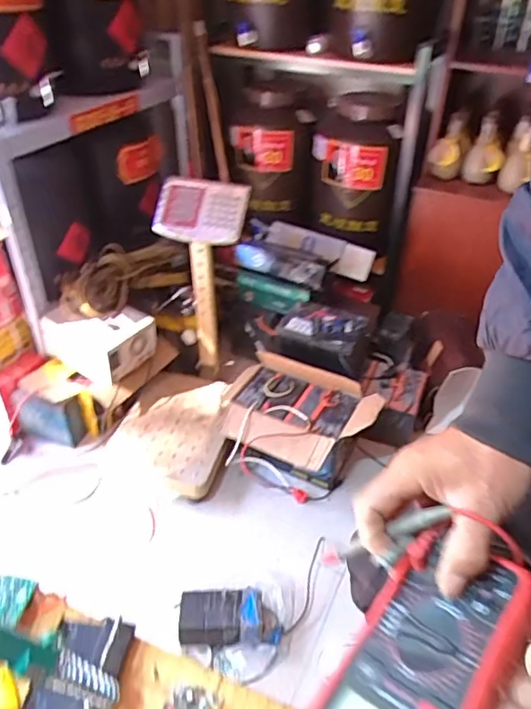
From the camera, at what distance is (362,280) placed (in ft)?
6.067

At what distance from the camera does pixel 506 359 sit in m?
0.393

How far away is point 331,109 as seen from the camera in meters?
1.749

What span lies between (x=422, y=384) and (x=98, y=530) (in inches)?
38.97

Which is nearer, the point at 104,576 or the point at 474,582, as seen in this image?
the point at 474,582

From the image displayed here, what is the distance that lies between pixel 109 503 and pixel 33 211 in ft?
2.610

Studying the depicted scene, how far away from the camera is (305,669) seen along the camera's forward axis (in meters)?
1.143

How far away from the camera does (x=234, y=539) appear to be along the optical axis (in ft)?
4.700

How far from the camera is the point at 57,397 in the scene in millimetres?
1489

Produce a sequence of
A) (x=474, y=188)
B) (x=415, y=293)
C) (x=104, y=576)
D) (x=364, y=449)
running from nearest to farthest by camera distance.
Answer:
(x=104, y=576) < (x=364, y=449) < (x=474, y=188) < (x=415, y=293)

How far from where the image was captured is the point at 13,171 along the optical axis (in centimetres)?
129.9

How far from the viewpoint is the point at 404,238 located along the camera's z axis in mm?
1872

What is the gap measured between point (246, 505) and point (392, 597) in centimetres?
112.0

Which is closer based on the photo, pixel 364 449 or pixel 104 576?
pixel 104 576

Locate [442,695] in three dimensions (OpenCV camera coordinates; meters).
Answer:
(0.107, 0.205, 0.332)

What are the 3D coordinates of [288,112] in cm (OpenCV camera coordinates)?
(7.7, -81.3, 185.2)

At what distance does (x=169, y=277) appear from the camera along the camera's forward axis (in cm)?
174.8

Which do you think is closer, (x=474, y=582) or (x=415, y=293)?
(x=474, y=582)

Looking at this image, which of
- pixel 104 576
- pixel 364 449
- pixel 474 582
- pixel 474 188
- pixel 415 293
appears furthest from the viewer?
pixel 415 293

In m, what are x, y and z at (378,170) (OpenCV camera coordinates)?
(0.355, -0.577, 1.724)

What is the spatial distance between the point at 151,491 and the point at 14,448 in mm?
423

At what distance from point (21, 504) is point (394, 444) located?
105.3 cm

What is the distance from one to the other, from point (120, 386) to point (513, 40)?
157.5cm
